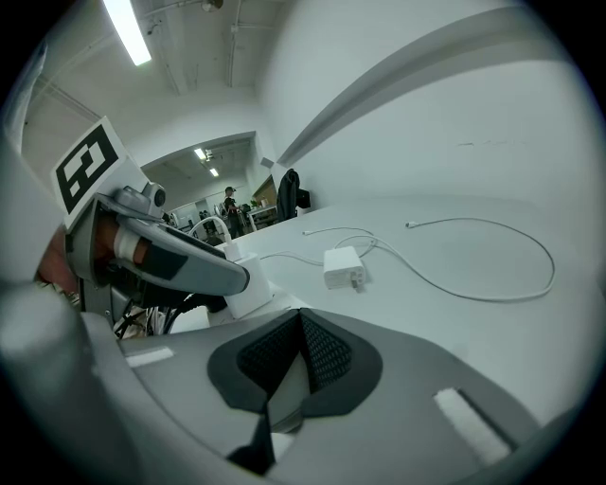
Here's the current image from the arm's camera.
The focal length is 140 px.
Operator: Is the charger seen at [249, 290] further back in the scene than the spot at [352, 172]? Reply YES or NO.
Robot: NO
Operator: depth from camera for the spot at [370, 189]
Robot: Roughly 1010 millimetres.
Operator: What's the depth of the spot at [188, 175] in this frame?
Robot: Its depth is about 4287 millimetres.
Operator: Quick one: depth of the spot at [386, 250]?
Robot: Depth: 237 millimetres.
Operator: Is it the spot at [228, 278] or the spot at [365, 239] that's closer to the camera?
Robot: The spot at [228, 278] is the nearer one.
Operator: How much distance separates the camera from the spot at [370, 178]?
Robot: The spot at [370, 178] sits about 972 millimetres away.
